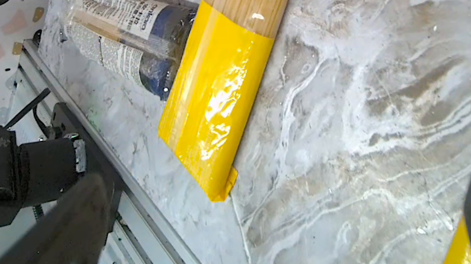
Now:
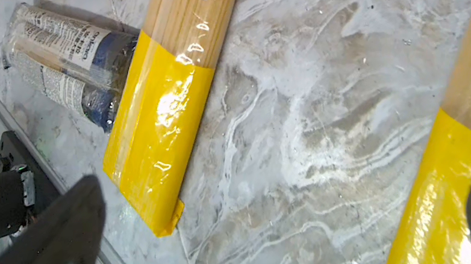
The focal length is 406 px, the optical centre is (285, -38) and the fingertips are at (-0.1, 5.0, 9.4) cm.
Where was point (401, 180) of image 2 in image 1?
out of view
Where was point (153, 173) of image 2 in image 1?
[210, 138]
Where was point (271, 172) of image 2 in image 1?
[332, 140]
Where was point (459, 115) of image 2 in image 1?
out of view
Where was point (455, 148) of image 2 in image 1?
out of view
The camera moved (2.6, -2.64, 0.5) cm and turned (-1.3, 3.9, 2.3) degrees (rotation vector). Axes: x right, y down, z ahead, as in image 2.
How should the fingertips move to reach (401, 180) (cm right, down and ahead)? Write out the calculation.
In image 1: out of view, so can't triangulate
Estimated depth ≈ 21.5 cm
Right of the camera ≈ 6.2 cm
Down from the camera ≈ 10.8 cm
Offset = (right, down, depth) − fingertips = (6.2, 10.8, 21.5) − (-0.1, 5.0, 9.4) = (6.3, 5.8, 12.1) cm
Between the fingers? no
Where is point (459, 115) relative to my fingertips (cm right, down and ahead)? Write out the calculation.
In image 1: out of view, so can't triangulate
Estimated depth ≈ 18.2 cm
Right of the camera ≈ 7.8 cm
Down from the camera ≈ 6.4 cm
Offset = (right, down, depth) − fingertips = (7.8, 6.4, 18.2) − (-0.1, 5.0, 9.4) = (7.9, 1.4, 8.8) cm
Between the fingers? no
